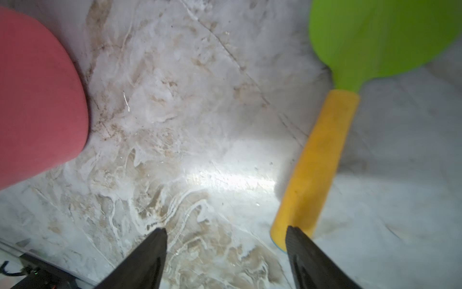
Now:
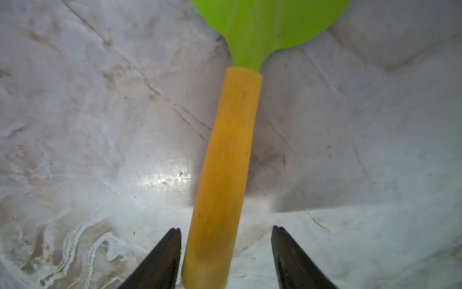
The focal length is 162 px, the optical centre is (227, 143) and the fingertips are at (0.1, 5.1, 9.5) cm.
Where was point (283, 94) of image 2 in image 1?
[372, 112]
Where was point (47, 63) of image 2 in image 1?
[200, 79]
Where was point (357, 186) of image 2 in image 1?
[441, 201]
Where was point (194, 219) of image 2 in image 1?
[290, 194]
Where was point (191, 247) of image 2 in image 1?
[284, 214]
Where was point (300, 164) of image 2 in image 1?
[380, 171]
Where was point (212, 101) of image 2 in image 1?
[309, 112]
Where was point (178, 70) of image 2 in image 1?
[287, 88]
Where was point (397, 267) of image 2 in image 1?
out of view
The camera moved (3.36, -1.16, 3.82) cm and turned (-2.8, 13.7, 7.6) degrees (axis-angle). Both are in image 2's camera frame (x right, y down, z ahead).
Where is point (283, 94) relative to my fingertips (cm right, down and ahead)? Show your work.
Same point in image 1: (372, 112)
Lens distortion: small
With the camera's turn undone = (372, 112) rotated by (2.8, -13.7, -7.6) degrees = (310, 95)
Disparity in x = 310 − 283 = 27 px
Pixels from centre = 310 − 227 = 83 px
Depth = (focal length × move right − pixels from centre × move ahead) ÷ disparity = (162 × 3.36 − 83 × 3.82) ÷ 27 = (544.32 − 317.06) ÷ 27 = 227.26 ÷ 27 = 8.4 cm
Right of the camera = (x − centre x) × depth ÷ focal length = (283 − 227) × 8.4 ÷ 162 = 2.9 cm
Down from the camera = (y − centre y) × depth ÷ focal length = (94 − 143) × 8.4 ÷ 162 = -2.5 cm
Offset = (right, down, depth) − fingertips = (2.9, -2.5, 8.4) − (0.1, 5.1, 9.5) = (2.8, -7.6, -1.1) cm
Between the fingers? no
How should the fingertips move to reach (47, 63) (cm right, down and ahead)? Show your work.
Same point in image 1: (200, 79)
Lens distortion: small
With the camera's turn undone = (200, 79) rotated by (2.8, -13.7, -7.6) degrees = (147, 71)
Disparity in x = 147 − 47 = 100 px
Pixels from centre = 147 − 227 = -80 px
Depth = (focal length × move right − pixels from centre × move ahead) ÷ disparity = (162 × 3.36 − (-80) × 3.82) ÷ 100 = (544.32 − (-305.6)) ÷ 100 = 849.92 ÷ 100 = 8.5 cm
Right of the camera ≈ -9.5 cm
Down from the camera ≈ -3.9 cm
Offset = (right, down, depth) − fingertips = (-9.5, -3.9, 8.5) − (0.1, 5.1, 9.5) = (-9.6, -9.0, -1.0) cm
Between the fingers? no
